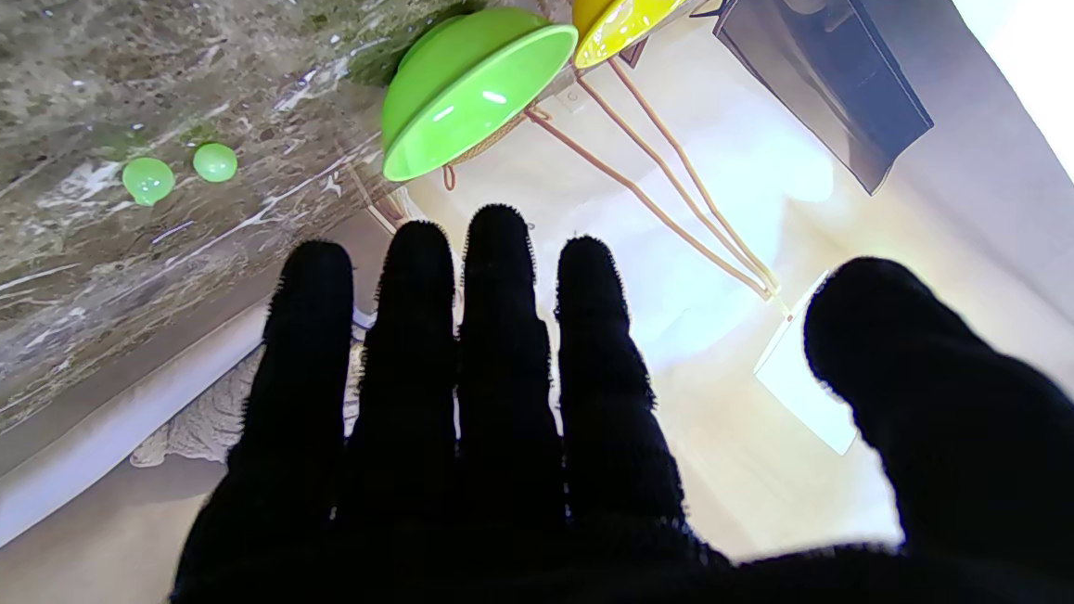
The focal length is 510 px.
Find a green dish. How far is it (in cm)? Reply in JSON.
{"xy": [480, 64], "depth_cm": 25.9}
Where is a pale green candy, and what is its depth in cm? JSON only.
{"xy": [147, 178], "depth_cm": 22.6}
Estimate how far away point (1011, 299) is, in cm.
93.3
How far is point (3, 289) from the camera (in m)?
0.255
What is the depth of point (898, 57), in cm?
106.2
